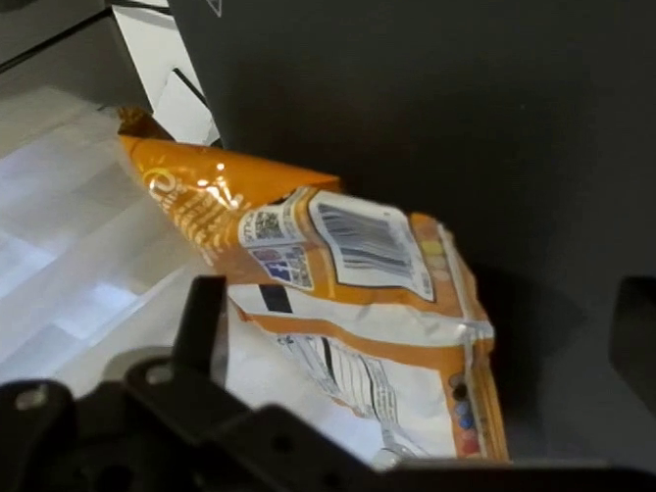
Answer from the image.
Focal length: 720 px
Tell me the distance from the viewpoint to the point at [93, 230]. The range from the camera to the point at [93, 230] is 140.3 cm.
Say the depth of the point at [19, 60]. As far as I can tell, the point at [19, 60] is 223.7 cm from the camera.
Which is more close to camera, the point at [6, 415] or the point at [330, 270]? Between the point at [330, 270] and the point at [6, 415], the nearer to the camera turns out to be the point at [6, 415].
